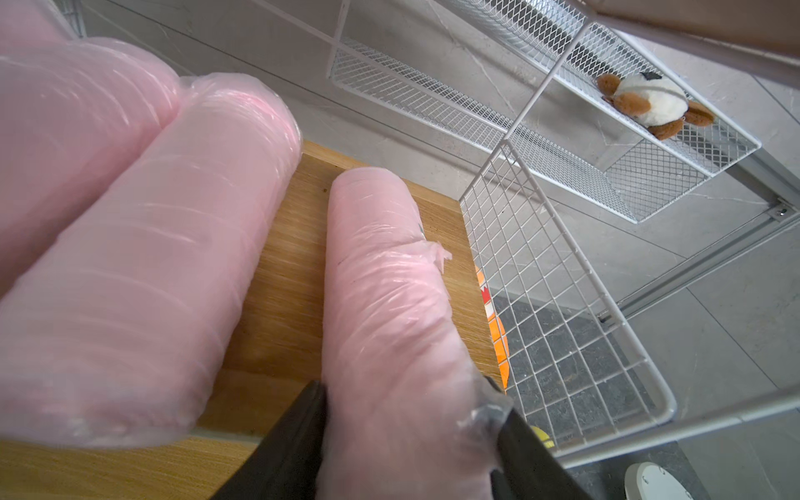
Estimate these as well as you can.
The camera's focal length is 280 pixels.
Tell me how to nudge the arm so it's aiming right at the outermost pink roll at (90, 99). Left: 11.4 centimeters, up: 8.4 centimeters
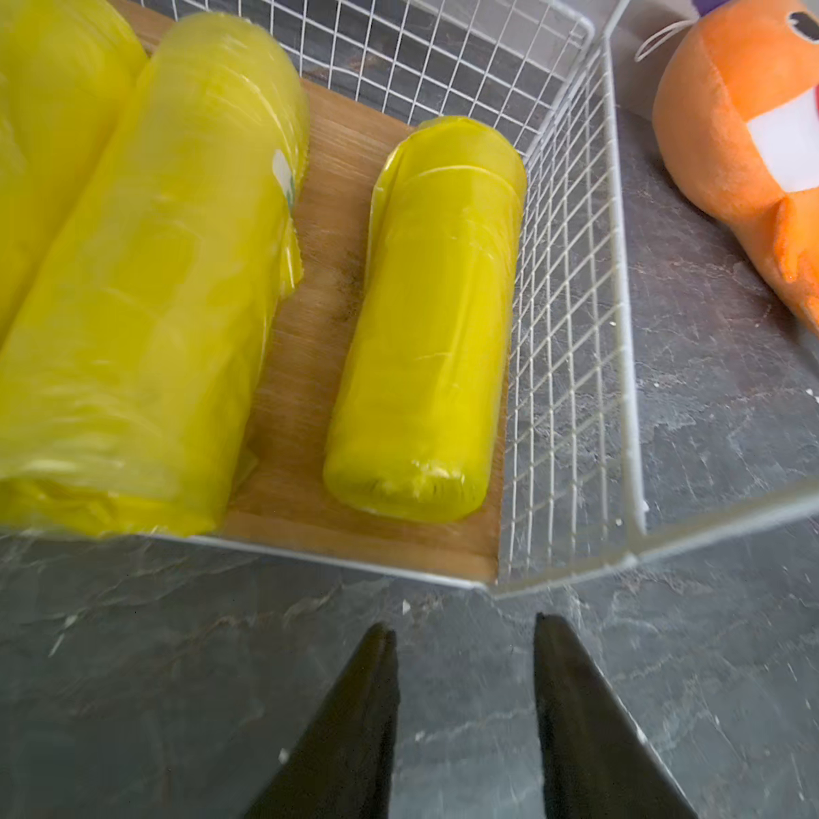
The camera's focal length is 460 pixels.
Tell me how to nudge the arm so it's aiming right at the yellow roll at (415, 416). Left: 1.3 centimeters, up: 3.2 centimeters
